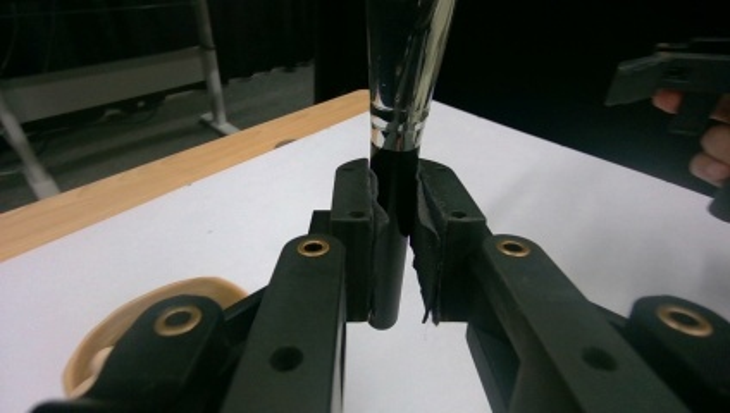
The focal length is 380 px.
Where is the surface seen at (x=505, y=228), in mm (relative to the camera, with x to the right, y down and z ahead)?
(136, 21, 362)

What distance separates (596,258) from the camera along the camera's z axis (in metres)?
0.335

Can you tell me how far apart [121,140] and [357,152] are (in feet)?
5.458

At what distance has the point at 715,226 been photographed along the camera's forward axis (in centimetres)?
38.4

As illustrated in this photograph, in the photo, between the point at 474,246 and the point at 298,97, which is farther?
the point at 298,97

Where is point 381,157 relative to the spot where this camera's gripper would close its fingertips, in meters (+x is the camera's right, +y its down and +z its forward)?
(-0.006, -0.013, -0.028)

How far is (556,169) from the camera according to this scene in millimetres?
458

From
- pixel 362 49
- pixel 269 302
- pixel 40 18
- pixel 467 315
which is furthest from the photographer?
pixel 40 18

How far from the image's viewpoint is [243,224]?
340mm

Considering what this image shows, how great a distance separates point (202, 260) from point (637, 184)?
0.482 m

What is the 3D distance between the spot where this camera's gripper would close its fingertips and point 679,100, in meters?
0.242

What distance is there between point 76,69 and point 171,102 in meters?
0.685

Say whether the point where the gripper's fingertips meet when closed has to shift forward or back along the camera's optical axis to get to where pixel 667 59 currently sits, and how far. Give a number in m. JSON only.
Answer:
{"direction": "forward", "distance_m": 0.115}

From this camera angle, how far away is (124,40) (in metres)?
1.631

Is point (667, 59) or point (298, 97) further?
point (298, 97)

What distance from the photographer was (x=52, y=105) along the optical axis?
1.343m

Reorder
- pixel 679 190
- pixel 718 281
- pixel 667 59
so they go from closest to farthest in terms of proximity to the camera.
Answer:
pixel 667 59 < pixel 718 281 < pixel 679 190

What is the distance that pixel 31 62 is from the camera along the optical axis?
145.1 cm

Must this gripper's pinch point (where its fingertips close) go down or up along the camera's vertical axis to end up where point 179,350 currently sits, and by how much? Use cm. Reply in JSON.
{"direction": "down", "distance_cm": 1.8}

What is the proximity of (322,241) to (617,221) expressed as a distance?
40.7cm

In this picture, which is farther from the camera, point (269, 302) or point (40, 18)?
point (40, 18)

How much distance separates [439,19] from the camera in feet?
0.221

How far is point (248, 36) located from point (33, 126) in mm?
1160

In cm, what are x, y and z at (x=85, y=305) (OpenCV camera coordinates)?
(-19.6, 6.9, 25.9)

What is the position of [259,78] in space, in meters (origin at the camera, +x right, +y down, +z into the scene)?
(-0.691, -0.839, 2.432)

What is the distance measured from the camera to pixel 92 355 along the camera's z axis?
0.155m

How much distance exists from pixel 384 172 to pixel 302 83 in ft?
8.090
